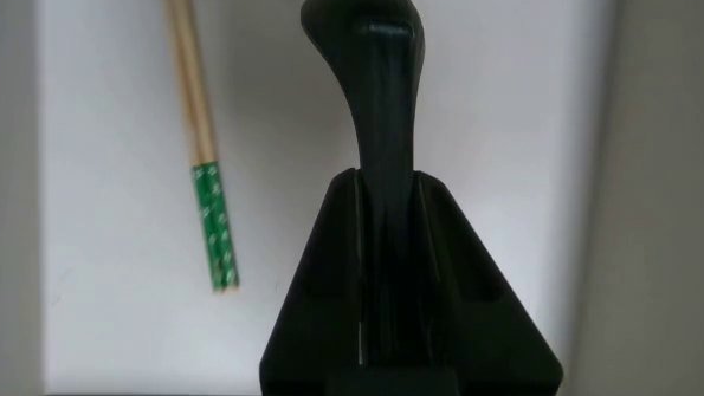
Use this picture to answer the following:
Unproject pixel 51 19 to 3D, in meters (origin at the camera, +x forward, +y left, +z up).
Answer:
(0.209, 0.163, 0.097)

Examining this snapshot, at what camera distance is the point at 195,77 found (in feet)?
0.758

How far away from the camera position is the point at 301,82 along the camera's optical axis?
9.25 inches

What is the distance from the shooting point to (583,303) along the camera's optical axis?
9.67 inches

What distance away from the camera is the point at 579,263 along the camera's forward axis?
250mm

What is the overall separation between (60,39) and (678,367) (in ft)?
1.172

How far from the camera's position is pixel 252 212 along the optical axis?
24.3 cm

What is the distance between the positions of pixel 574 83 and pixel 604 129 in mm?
34

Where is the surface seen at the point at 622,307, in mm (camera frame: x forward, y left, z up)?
(215, -152, -62)

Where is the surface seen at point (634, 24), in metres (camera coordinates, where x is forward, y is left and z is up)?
(0.204, -0.153, 0.094)

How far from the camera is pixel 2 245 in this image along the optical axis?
19.3cm

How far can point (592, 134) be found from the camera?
237mm

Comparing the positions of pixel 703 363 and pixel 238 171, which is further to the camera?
pixel 238 171

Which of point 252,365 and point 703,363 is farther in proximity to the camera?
point 252,365

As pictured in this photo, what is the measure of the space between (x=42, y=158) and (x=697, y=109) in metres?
0.331

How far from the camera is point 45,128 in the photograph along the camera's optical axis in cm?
21.4

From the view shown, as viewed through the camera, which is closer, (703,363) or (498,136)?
(703,363)

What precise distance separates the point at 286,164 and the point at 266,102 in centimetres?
4.0

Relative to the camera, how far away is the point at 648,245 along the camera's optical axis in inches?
7.79

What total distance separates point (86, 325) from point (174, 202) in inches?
3.54

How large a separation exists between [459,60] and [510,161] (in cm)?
7.1
